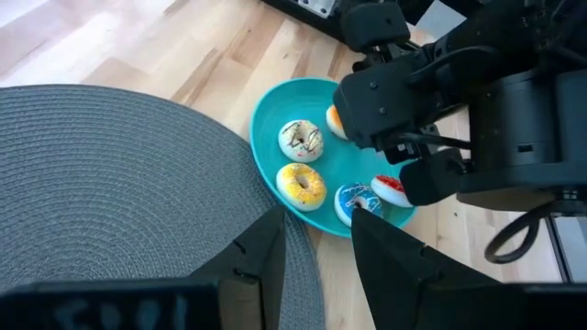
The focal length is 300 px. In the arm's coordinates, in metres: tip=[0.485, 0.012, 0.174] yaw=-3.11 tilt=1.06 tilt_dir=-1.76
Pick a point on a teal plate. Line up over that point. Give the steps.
Teal plate: pixel (267, 137)
Spot straight below the gripper: (236, 311)
Gap right in the image ≈ 0.007 m
Gap up in the image ≈ 0.162 m
Image right, in the arm's axes = (cos(yaw), sin(yaw)) = (cos(-3.11), sin(-3.11)) = (-1.000, -0.032)
Image up, in the arm's axes = (-sin(yaw), cos(yaw)) = (0.032, -1.000)
Move = gap right · image right + gap up · image up = 0.007 · (-1.000, -0.032) + 0.162 · (0.032, -1.000) = (-0.002, -0.162) m
Target = tip + move = (0.485, 0.012) + (-0.002, -0.162) = (0.483, -0.150) m
Distance to move = √((-0.002)² + (-0.162)²) = 0.162 m
Already lined up (within 0.02 m)? 0.162 ≥ 0.02, so no
